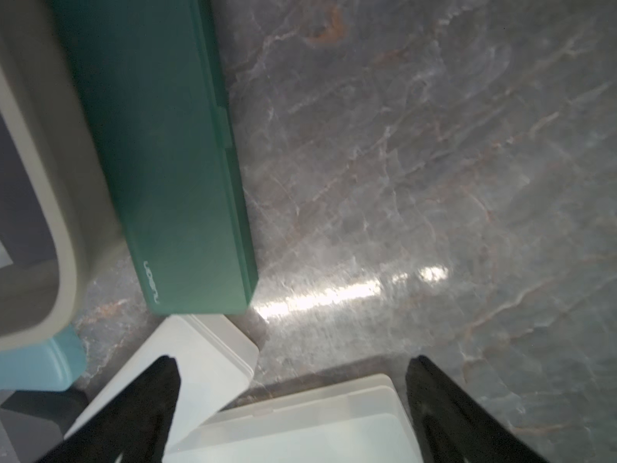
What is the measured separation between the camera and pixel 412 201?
0.487 feet

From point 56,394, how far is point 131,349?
10.1cm

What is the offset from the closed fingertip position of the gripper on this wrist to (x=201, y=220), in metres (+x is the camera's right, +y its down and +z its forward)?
(-0.052, -0.054, 0.042)

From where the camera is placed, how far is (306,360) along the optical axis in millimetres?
192

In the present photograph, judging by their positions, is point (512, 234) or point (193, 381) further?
point (193, 381)

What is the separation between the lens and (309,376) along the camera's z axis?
0.197 meters

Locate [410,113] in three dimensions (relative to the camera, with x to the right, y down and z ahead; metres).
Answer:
(0.051, -0.056, 0.134)

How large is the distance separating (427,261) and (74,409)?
1.052 feet

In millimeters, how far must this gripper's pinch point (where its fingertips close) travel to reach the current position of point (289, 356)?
104

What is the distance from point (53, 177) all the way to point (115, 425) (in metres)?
0.094

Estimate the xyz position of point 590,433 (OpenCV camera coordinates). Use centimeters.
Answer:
(18.3, 12.4, 18.7)

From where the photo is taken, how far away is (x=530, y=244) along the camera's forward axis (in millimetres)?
151

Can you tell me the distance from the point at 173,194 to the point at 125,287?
10.3 centimetres

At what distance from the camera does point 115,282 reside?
18.8cm

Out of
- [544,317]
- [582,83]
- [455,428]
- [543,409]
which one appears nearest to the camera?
[455,428]

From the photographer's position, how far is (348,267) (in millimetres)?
165

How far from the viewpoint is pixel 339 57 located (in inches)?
5.06

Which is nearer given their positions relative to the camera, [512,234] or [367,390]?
[512,234]

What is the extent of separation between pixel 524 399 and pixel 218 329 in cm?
20.7

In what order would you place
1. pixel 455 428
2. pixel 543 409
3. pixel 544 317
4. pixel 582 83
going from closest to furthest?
pixel 455 428, pixel 582 83, pixel 544 317, pixel 543 409

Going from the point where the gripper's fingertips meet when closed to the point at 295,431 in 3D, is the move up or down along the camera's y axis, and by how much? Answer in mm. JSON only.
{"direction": "down", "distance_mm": 80}

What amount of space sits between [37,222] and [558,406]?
0.342m

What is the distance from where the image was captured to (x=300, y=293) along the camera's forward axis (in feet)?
0.571

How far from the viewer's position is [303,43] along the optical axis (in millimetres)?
128

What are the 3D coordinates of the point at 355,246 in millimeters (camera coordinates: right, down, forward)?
(28, 8, 160)

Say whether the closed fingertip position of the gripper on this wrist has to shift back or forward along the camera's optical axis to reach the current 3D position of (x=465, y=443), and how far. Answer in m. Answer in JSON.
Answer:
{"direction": "back", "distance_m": 0.027}

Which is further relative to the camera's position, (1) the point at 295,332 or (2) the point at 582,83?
(1) the point at 295,332
